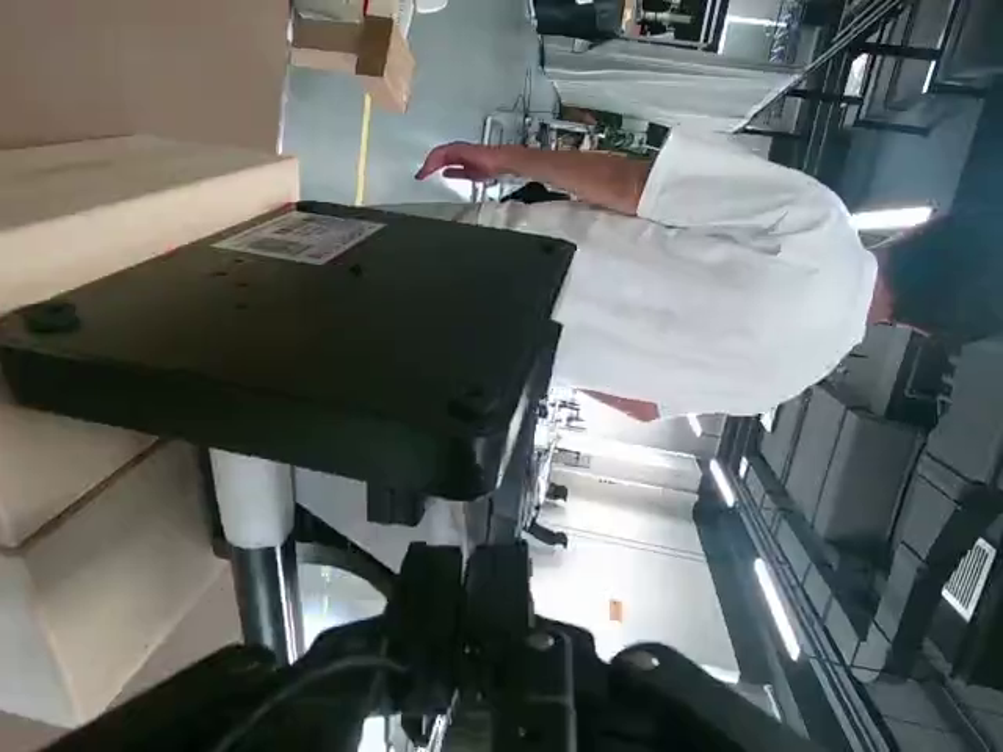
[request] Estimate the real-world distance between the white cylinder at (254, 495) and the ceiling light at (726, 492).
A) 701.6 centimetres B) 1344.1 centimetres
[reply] A
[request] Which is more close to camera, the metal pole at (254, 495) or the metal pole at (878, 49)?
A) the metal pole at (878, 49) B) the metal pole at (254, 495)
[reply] B
